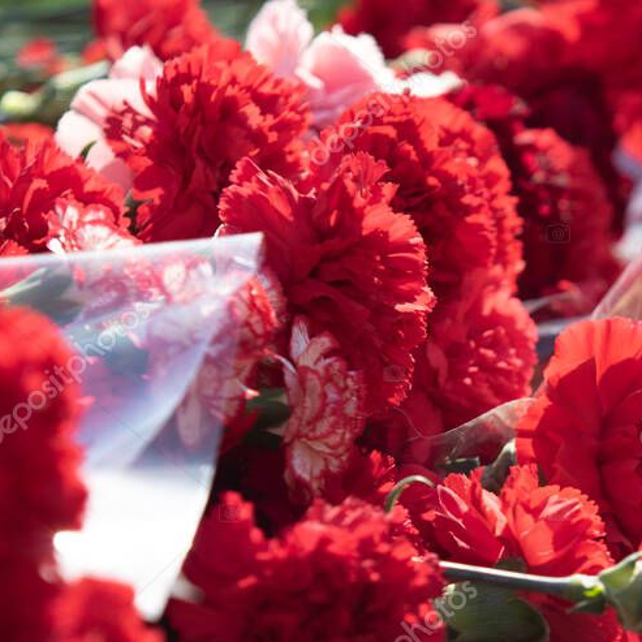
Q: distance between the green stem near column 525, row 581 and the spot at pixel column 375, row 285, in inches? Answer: 2.9in
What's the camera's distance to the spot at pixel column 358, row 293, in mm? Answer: 505mm
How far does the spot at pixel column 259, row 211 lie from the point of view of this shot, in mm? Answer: 504mm
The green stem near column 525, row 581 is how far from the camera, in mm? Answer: 510mm
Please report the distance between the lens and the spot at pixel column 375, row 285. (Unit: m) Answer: 0.504m
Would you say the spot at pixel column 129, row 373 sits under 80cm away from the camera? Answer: Yes
